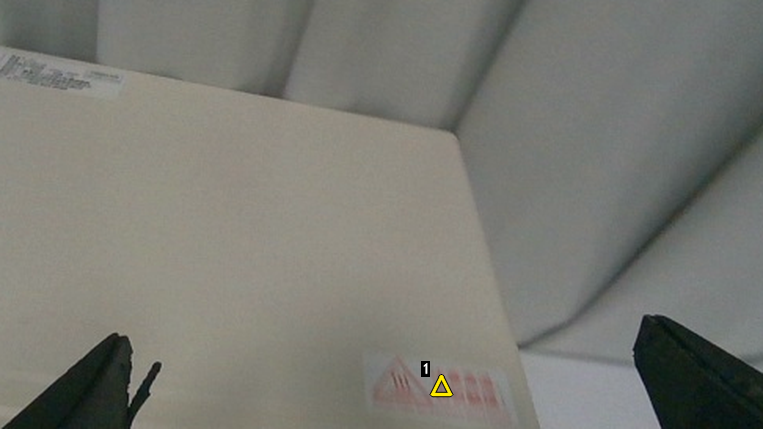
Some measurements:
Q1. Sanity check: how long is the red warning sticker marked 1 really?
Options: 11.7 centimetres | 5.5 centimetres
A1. 5.5 centimetres

